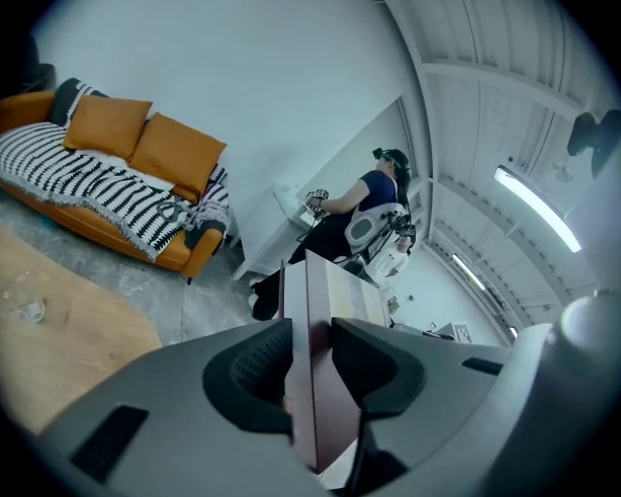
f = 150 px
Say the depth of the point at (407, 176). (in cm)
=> 88.3 centimeters.
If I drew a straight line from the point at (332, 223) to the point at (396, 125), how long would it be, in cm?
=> 188.4 centimeters.
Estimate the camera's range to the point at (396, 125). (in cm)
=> 152.7 centimeters.
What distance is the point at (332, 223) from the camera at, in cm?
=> 92.4 centimeters.
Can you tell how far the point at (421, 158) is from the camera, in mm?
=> 1940 millimeters.
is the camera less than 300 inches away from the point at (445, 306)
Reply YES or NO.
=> YES.
